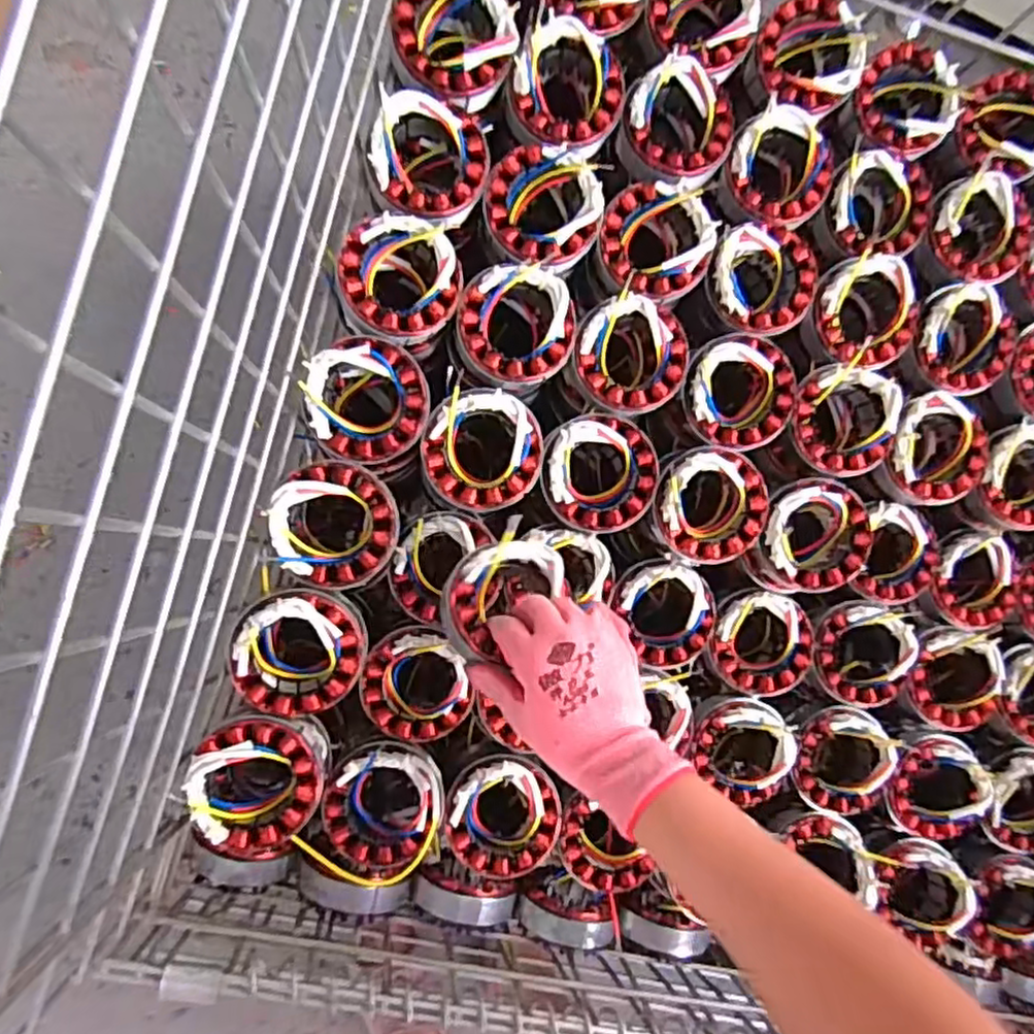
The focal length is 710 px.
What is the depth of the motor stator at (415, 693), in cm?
54.2
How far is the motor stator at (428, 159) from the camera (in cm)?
50.6
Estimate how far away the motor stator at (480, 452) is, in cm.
51.7
